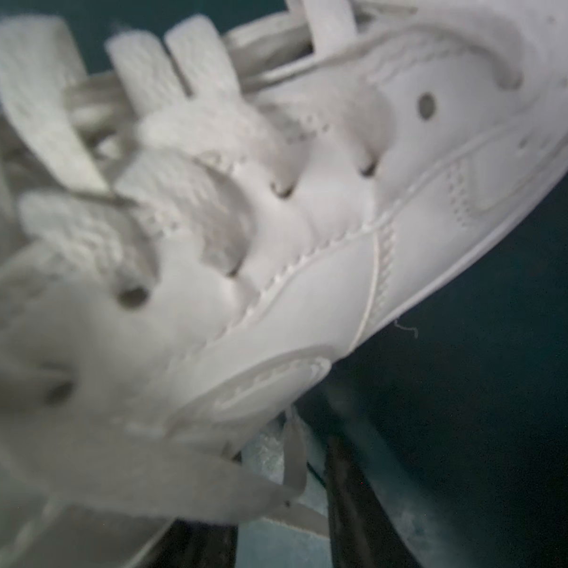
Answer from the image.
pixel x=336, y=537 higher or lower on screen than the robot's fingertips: Lower
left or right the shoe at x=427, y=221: Right
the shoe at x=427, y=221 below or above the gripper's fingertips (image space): Above
